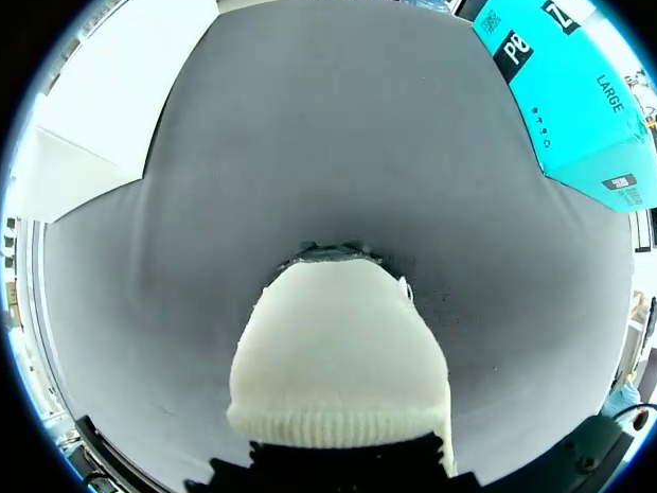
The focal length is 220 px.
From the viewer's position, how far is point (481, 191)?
0.466 ft

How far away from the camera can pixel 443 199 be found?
0.465 ft

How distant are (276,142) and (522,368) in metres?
0.30

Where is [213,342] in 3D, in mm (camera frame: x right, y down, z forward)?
(-87, 70, 138)

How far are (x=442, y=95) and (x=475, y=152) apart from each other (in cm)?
6.1

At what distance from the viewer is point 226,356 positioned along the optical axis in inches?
5.42

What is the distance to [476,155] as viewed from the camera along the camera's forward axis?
144 millimetres

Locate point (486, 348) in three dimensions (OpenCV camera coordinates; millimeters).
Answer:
(128, 84, 134)

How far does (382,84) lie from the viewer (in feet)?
0.49

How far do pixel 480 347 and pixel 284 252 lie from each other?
16.8cm

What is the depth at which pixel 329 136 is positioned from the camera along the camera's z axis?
0.478 ft

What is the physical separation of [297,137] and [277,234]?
0.234 feet

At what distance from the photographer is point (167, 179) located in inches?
5.75

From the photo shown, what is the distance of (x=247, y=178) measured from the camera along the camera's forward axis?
14.4 centimetres

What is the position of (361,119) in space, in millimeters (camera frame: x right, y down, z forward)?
(23, -96, 146)

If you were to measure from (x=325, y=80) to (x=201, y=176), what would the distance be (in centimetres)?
12.6

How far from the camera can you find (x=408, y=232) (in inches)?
5.54

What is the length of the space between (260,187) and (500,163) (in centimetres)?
20.0
